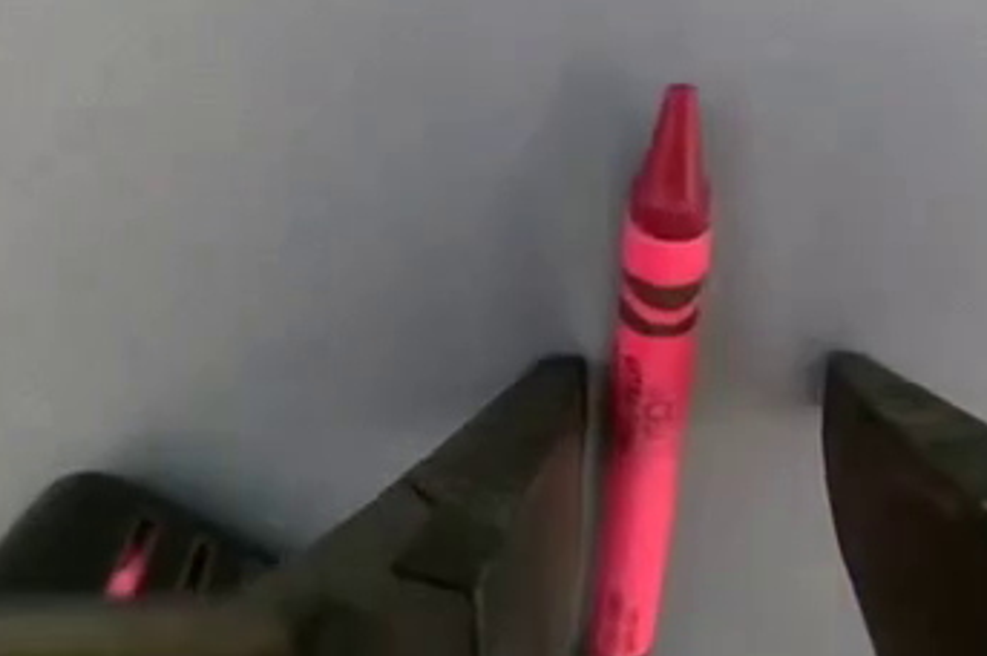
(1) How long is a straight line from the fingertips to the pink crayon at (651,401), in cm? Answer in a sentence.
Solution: Right now, the pink crayon at (651,401) is 1.5 centimeters from the gripper tips.
